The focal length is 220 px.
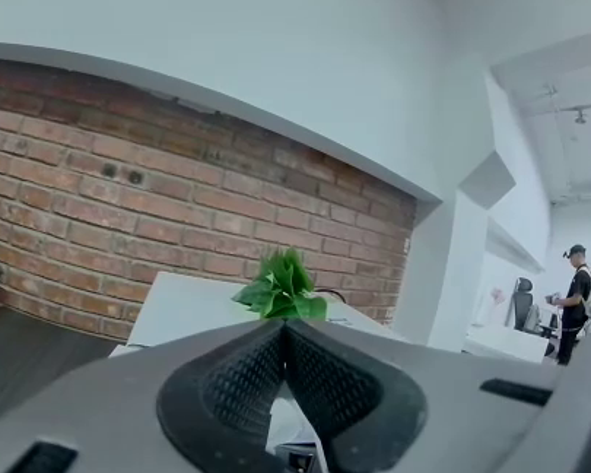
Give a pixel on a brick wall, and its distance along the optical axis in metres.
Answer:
[111,194], 0.438 metres

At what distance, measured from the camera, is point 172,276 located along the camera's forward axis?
1.359ft

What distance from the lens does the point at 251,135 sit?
58.1 centimetres

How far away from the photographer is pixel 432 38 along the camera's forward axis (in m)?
0.805

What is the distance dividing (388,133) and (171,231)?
28.48 inches

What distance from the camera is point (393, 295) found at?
924 mm

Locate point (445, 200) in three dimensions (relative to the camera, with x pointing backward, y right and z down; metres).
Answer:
(-0.818, 0.630, -0.138)

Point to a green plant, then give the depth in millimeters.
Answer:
(282,282), 338 millimeters

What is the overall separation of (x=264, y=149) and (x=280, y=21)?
383 millimetres

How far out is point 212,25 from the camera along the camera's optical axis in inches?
14.65

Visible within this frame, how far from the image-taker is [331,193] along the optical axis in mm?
726

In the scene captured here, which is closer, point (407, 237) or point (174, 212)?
point (174, 212)

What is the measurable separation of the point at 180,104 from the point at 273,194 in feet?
1.204

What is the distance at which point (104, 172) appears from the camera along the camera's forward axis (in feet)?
1.382

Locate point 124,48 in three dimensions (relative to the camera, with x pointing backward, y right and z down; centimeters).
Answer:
(-29.6, -37.0, -39.9)

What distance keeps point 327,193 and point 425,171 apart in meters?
0.409

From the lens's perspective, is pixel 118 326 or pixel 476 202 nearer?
pixel 118 326

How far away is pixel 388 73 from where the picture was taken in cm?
64.3

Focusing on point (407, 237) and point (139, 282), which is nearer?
point (139, 282)
